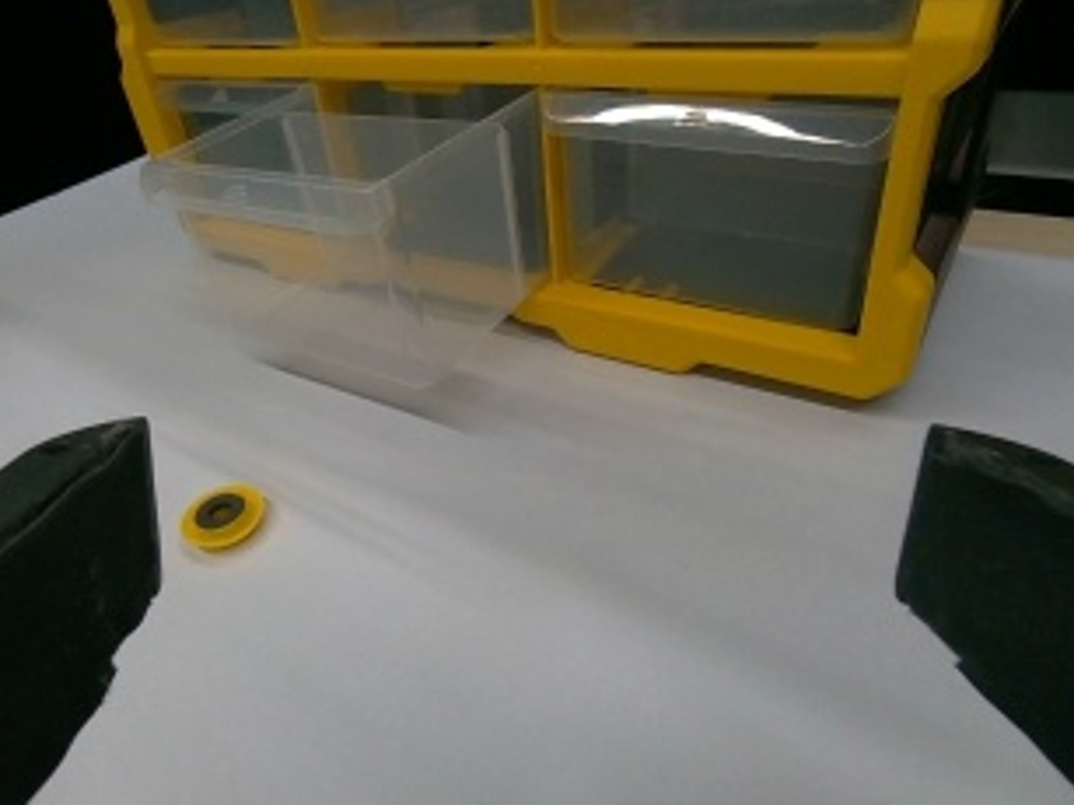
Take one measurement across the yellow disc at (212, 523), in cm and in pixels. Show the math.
Real size ≈ 3.0 cm
Endpoints: (184, 538), (265, 497)
Size in pixels = √((265 − 184)² + (538 − 497)²) = 91 px
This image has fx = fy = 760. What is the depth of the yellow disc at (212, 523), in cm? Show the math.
Distance = focal length × real size ÷ size in pixels = 760 × 3.0 ÷ 91 = 25.1 cm
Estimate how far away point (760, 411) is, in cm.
27.3
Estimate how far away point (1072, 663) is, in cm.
6.8
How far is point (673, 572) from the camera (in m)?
0.221
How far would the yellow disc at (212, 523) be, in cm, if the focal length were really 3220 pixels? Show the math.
Distance = focal length × real size ÷ size in pixels = 3220 × 3.0 ÷ 91 = 106.2 cm
